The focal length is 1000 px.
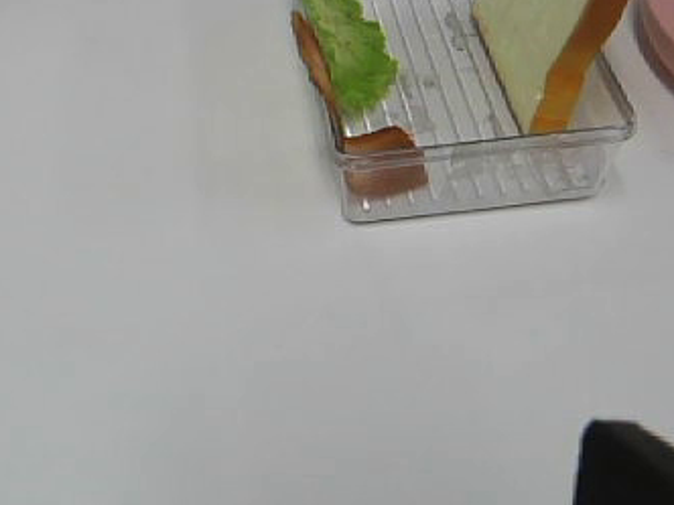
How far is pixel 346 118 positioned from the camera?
52.3cm

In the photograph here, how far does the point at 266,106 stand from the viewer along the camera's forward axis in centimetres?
52.9

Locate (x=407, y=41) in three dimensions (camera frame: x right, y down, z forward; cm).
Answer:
(3.9, -11.8, 56.5)

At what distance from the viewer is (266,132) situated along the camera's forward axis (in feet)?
1.690

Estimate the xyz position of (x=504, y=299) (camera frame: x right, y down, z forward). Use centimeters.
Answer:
(7.3, 2.0, 45.1)

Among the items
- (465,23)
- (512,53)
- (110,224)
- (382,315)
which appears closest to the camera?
(382,315)

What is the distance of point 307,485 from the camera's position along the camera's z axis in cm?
38.9

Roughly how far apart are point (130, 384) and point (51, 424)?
0.119ft

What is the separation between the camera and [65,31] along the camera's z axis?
0.566 m

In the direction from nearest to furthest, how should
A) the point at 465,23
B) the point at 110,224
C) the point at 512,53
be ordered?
1. the point at 110,224
2. the point at 512,53
3. the point at 465,23

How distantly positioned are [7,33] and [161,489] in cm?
30.8

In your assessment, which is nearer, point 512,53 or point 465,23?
point 512,53

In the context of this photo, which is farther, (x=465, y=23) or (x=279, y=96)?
(x=465, y=23)

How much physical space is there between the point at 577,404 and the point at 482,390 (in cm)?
3.7

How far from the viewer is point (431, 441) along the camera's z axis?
404 mm

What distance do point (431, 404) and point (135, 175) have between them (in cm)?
18.9

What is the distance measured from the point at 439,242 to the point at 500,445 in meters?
0.105

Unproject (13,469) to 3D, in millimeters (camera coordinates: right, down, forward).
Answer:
(-128, 86, 388)

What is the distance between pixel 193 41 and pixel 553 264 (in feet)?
0.782

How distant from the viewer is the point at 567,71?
47.9 centimetres

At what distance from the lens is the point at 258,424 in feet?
1.329

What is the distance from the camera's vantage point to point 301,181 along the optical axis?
49.4cm
